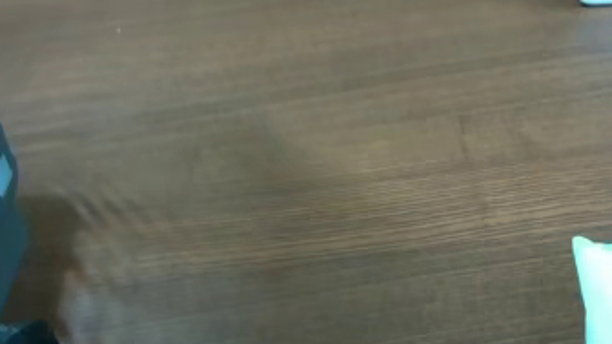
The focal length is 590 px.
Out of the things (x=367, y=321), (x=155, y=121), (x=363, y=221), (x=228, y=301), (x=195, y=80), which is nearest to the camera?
(x=367, y=321)

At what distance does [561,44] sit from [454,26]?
0.08m

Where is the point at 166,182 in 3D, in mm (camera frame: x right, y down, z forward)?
(-81, 6, 359)

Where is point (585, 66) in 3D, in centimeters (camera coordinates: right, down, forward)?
(19.1, -7.2, 38.3)

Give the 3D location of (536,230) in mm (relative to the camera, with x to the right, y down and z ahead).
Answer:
(117, 30, 291)

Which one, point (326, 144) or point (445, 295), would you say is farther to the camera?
point (326, 144)

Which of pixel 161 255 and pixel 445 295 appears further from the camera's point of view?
pixel 161 255

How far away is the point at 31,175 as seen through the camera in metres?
0.38

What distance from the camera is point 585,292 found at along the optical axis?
236mm

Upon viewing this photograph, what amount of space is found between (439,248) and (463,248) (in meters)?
0.01

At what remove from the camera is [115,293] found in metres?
0.30

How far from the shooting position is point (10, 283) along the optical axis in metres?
0.31

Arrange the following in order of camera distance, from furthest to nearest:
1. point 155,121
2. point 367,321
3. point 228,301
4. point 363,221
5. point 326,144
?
1. point 155,121
2. point 326,144
3. point 363,221
4. point 228,301
5. point 367,321

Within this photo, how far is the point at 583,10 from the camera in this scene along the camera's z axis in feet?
1.43

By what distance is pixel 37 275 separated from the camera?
320 millimetres

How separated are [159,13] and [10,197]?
0.874 ft

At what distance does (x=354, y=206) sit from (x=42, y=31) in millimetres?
353

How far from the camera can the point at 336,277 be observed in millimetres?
289

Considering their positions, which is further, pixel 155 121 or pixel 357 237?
pixel 155 121

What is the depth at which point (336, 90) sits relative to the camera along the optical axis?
404 millimetres

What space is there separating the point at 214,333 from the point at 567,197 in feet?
0.63

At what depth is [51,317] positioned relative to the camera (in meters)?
0.30

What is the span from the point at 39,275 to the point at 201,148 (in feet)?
0.38
